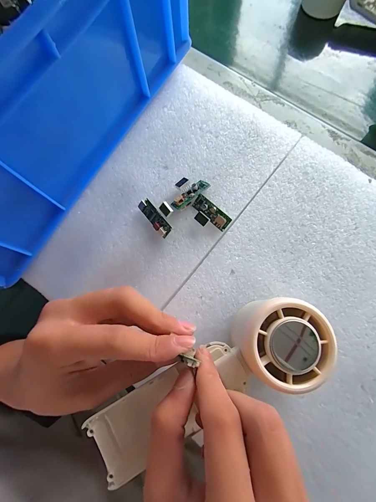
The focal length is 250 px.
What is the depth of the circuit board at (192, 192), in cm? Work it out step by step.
Edges: (172, 208), (202, 180)
Actual span ≈ 3.8 cm
Span in pixels = √((202 - 172)² + (208 - 180)²) = 41 px
Depth = focal length · actual span / span in pixels = 250 · 3.8 / 41 = 23.2 cm
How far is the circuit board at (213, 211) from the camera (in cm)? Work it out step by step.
Edges: (193, 202), (225, 229)
Actual span ≈ 3.7 cm
Span in pixels = √((225 - 193)² + (229 - 202)²) = 42 px
Depth = focal length · actual span / span in pixels = 250 · 3.7 / 42 = 22.0 cm
